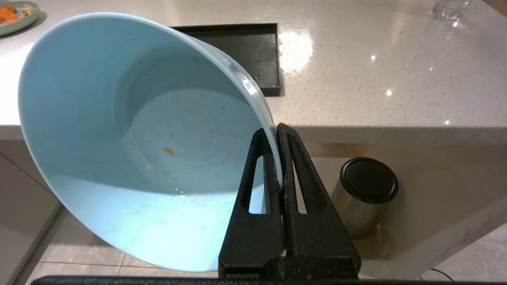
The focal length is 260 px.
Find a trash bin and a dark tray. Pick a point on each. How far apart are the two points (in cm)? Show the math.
Trash bin: pixel (366, 185), depth: about 91.6 cm
Dark tray: pixel (247, 40), depth: about 54.8 cm
Gap across the image: about 55.7 cm
Depth gap = 91.6 - 54.8 = 36.8 cm
Total distance = sqrt(gap across the image^2 + depth gap^2) = sqrt(55.7^2 + 36.8^2) = 66.8 cm
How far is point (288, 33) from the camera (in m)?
0.574
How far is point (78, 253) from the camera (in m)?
1.117
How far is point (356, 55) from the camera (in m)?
0.503
